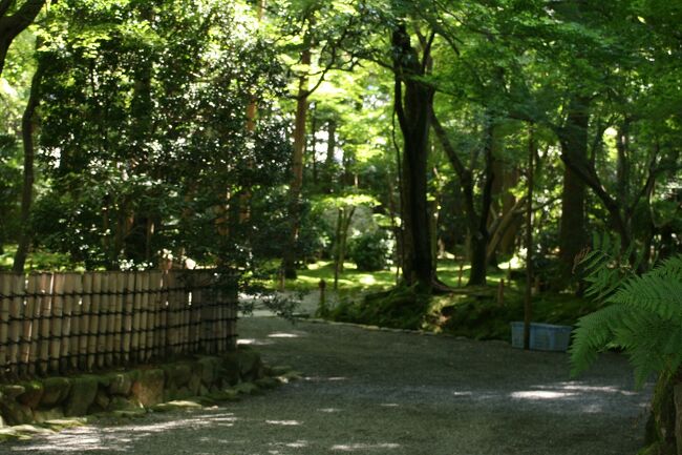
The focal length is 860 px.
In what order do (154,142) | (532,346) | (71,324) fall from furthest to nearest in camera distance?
(532,346) > (154,142) > (71,324)

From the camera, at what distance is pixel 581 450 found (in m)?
8.29

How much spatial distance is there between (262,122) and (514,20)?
3.73m

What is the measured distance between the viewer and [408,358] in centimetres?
1608

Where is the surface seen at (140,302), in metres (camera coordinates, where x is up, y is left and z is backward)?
(-0.93, 2.50, -10.63)

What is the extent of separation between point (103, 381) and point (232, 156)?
12.3 feet

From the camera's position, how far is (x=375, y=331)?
20.2m

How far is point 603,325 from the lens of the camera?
398 cm

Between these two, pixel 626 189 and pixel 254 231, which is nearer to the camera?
pixel 254 231

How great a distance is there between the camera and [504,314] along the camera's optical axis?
19.7 meters

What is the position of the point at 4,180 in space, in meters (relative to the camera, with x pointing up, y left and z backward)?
(1.10, 7.80, -19.84)

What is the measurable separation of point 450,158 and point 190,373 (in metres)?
13.0

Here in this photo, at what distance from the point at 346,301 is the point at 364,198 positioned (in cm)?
528

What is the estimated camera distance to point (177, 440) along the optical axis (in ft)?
26.5

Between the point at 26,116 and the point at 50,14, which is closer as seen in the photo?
the point at 50,14

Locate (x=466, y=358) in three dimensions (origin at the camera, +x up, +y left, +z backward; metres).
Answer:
(-2.51, -2.40, -16.34)

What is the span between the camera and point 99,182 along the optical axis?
10633 mm

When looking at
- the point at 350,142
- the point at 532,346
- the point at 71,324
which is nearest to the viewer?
the point at 71,324

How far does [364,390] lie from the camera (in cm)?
1223

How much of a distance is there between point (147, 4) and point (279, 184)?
3026 mm

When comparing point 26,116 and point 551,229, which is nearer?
point 26,116

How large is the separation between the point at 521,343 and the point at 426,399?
6962 millimetres

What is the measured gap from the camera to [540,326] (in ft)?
57.8
